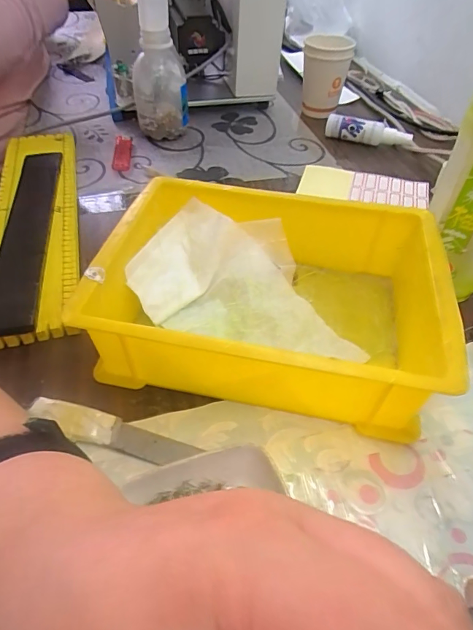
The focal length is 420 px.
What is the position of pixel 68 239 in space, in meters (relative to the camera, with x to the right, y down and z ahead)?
(-0.162, -0.073, 0.401)

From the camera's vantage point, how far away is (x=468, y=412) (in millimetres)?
300

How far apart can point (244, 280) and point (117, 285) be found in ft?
0.331

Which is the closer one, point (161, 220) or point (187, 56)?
point (161, 220)

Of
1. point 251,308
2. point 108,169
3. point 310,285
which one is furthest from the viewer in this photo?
point 108,169

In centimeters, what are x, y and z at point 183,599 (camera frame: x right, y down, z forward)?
(-1.0, 5.4, 8.2)

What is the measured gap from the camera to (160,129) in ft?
1.798

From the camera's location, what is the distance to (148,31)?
0.487 meters

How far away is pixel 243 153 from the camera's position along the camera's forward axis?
0.550 meters

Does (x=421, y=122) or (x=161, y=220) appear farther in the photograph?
(x=421, y=122)

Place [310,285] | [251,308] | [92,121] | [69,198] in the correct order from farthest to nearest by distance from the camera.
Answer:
1. [92,121]
2. [69,198]
3. [310,285]
4. [251,308]

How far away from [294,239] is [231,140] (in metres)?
0.270

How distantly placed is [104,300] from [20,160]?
1.062ft

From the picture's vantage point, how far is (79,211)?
0.457m

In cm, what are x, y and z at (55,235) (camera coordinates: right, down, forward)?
(-17.4, -7.7, 40.0)

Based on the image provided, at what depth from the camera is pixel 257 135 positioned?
0.587m

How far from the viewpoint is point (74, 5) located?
37.34 inches

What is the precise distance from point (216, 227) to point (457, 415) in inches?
9.21

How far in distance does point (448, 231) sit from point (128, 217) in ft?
0.819

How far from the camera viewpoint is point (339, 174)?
51.3 cm

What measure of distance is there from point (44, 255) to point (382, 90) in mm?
605

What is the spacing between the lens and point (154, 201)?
354 millimetres

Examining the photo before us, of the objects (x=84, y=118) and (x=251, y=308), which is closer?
(x=251, y=308)
